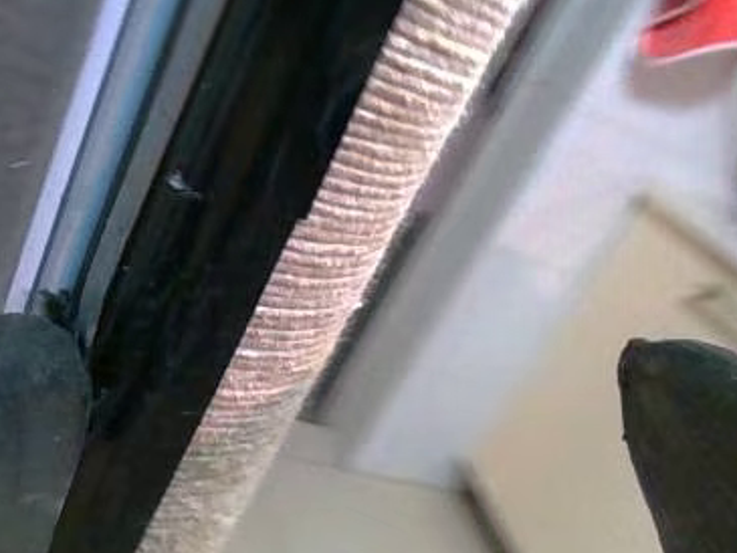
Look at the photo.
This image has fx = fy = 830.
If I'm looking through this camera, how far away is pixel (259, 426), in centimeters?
11.1
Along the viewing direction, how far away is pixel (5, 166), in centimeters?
8.7
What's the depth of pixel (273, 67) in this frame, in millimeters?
81
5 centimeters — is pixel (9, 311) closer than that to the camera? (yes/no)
no
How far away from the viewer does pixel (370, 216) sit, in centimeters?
9.5
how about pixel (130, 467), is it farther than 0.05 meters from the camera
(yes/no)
yes
